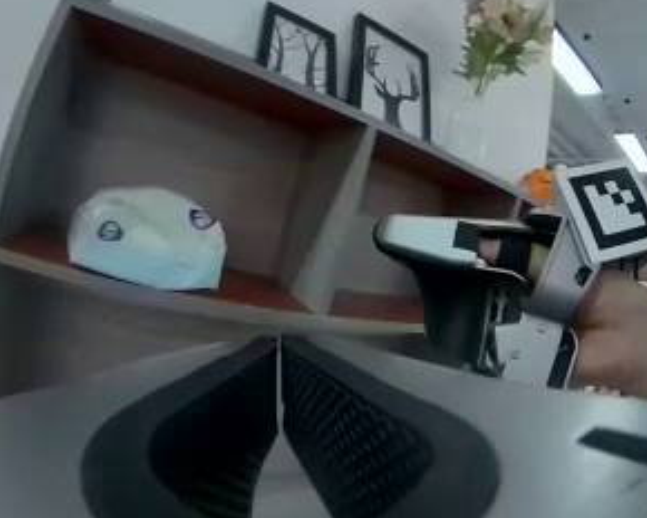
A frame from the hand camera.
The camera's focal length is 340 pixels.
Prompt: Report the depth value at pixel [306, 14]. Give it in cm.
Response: 39.7 centimeters

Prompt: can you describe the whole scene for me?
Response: a tilted, wide-angle view shows a grey shelf unit with reddish-brown shelf surfaces and a pale, shiny pack sitting in one compartment. two black-framed pictures, one of bare trees and one of a stag, stand on top beside a vase of flowers. black gripper jaws fill the bottom of the view, and on the right a hand holds another gripper device with a black-and-white square marker.

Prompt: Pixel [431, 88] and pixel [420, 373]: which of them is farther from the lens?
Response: pixel [431, 88]

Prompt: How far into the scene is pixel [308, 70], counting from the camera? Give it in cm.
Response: 38.3 centimeters

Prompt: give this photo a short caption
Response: grippers in front of a shelf

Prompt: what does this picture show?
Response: a gripper's closed black jaws in front of a grey shelf holding a pale plastic-wrapped pack, with a hand holding another gripper device on the right.

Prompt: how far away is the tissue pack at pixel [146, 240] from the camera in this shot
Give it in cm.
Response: 27.0 centimeters

